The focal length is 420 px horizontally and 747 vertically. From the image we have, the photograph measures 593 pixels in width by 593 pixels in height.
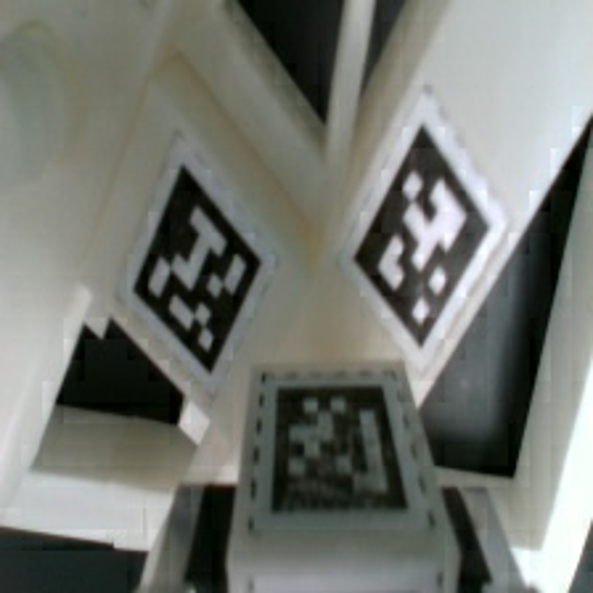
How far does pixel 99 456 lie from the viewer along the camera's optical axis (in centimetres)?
19.0

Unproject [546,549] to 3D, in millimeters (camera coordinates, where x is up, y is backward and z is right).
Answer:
(-68, -197, 115)

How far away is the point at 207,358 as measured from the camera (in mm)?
99

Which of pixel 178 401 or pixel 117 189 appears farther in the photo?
pixel 178 401

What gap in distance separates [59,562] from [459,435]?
9.13 inches

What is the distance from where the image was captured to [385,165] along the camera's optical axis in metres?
0.086

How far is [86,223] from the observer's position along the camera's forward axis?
92 mm

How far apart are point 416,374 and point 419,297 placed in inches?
0.45

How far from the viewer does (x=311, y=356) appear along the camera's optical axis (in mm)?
98

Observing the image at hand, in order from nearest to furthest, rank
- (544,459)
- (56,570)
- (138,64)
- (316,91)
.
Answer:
1. (138,64)
2. (316,91)
3. (544,459)
4. (56,570)

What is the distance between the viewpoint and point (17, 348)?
0.099m

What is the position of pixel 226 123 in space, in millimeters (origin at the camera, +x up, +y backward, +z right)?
(21, -93, -17)

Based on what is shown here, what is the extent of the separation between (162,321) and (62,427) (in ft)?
0.444

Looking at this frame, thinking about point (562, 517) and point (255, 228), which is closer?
point (255, 228)

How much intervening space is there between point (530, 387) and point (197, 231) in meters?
0.186

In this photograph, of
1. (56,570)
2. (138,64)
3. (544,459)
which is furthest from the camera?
(56,570)

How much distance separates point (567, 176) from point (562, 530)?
0.300ft

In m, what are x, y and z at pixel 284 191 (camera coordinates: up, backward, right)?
(0.013, -0.097, -0.004)

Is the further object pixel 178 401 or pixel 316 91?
pixel 178 401

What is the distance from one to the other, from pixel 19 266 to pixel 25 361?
0.014 m

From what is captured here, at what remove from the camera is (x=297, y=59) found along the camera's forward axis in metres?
0.174

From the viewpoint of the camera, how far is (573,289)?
7.33 inches

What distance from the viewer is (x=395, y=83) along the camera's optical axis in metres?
0.089
